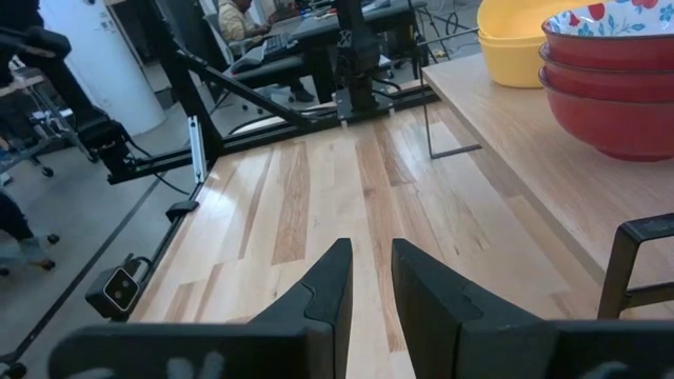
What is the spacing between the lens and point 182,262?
49.7cm

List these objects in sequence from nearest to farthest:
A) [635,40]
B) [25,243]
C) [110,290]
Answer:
[635,40] < [110,290] < [25,243]

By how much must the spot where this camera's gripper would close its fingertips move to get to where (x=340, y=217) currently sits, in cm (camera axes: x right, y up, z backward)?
(-0.7, -1.8, -38.6)

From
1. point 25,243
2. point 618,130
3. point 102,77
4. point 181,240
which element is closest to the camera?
point 618,130

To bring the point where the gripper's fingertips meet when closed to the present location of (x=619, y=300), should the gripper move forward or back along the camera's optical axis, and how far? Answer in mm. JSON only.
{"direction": "forward", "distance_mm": 46}

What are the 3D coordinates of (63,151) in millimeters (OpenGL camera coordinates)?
(-3519, 528, -4330)

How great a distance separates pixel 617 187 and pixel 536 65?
0.16 metres

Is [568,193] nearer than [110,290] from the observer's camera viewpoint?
Yes

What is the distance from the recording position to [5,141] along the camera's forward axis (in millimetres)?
3107

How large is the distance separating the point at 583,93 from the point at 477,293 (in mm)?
179

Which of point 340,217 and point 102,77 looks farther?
point 102,77

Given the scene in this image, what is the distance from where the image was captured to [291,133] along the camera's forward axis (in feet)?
2.57

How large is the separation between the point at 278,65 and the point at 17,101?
11.336ft

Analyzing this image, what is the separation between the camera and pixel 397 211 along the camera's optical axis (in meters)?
0.47

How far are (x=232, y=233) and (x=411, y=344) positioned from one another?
18.91 inches

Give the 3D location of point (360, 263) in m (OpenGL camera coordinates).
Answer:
(0.027, -0.086, -0.411)

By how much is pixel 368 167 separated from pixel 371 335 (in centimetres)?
31.4

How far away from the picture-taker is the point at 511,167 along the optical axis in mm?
247

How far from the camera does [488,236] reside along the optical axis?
1.297 feet

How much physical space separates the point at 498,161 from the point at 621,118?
0.09 metres

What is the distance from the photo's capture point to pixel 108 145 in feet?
2.54

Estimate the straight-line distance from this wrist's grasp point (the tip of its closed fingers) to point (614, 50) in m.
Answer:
0.16

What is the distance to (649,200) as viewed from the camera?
0.621 ft

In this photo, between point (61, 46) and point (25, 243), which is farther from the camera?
point (25, 243)

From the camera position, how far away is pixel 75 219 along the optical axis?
267.2 centimetres

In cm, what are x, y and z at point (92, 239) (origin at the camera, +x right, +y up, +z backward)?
(-171.0, -32.8, -234.9)

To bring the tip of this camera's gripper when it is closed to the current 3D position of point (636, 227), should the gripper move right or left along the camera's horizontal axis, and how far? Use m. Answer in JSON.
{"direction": "right", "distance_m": 0.111}
